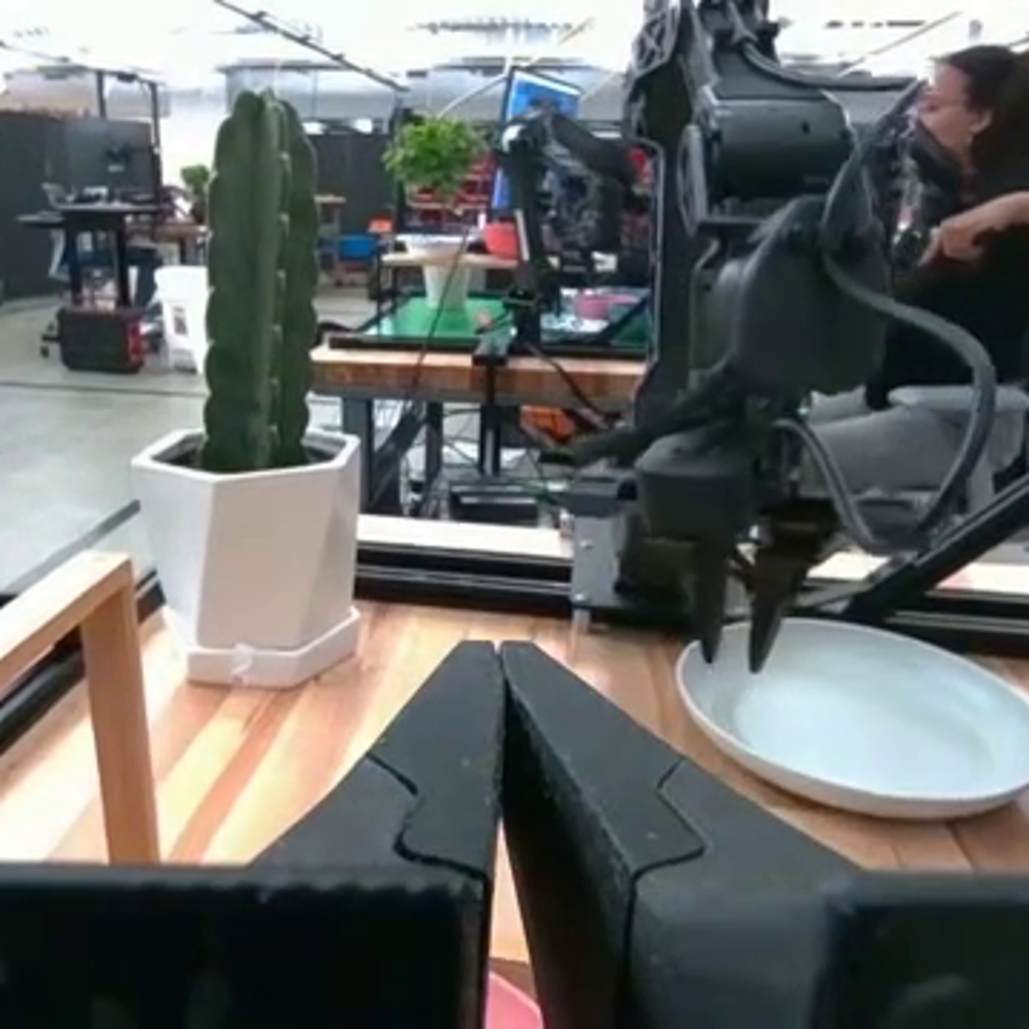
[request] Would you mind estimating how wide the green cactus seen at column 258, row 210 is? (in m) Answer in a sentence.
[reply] To fit around the green cactus seen at column 258, row 210, the fingers should spread 0.064 m.
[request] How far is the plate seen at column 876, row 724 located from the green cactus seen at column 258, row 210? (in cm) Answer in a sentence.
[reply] The estimated distance from the green cactus seen at column 258, row 210 to the plate seen at column 876, row 724 is 46.6 cm.
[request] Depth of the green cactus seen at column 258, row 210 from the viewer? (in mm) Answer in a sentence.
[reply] In camera coordinates, the green cactus seen at column 258, row 210 has a depth of 517 mm.
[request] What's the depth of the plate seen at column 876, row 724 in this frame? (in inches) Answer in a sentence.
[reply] The plate seen at column 876, row 724 appears at a camera distance of 21.5 in.
